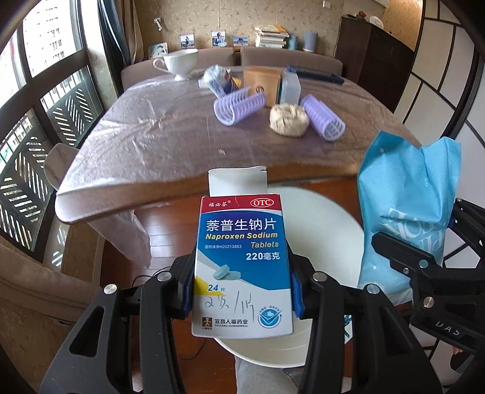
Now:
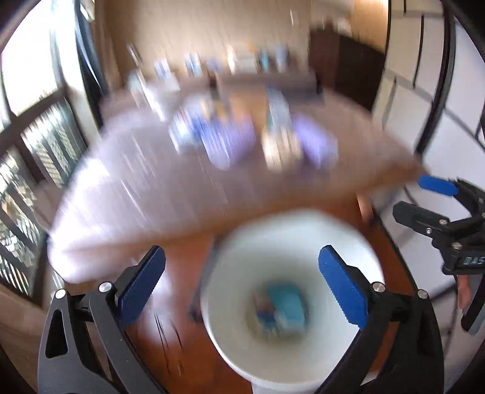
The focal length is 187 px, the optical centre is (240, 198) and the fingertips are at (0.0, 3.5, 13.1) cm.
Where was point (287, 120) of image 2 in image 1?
[296, 92]
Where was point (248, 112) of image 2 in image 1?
[261, 82]
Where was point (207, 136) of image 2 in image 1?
[217, 96]
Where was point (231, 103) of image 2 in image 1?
[249, 73]
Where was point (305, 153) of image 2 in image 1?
[312, 123]
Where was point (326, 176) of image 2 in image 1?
[329, 145]
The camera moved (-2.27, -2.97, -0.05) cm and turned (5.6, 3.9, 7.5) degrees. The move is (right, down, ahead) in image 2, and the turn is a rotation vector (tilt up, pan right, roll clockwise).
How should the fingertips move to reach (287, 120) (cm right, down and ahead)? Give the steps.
Same point in image 1: (296, 92)
Lens distortion: too large to triangulate
Estimated depth: about 23.9 cm
Right of the camera: about 6.5 cm
Down from the camera: about -10.9 cm
From the fingertips = (right, down, depth) - fingertips = (6.5, -10.9, 23.9) - (0.0, 3.5, 13.1) = (6.5, -14.4, 10.8) cm
If I closed now, would that point be between the fingertips? no
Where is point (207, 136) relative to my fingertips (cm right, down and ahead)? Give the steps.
Same point in image 1: (217, 96)
Lens distortion: too large to triangulate
Estimated depth: about 26.2 cm
Right of the camera: about -4.9 cm
Down from the camera: about -9.2 cm
From the fingertips = (right, down, depth) - fingertips = (-4.9, -9.2, 26.2) - (0.0, 3.5, 13.1) = (-4.9, -12.7, 13.1) cm
If I closed now, would that point be between the fingertips? no
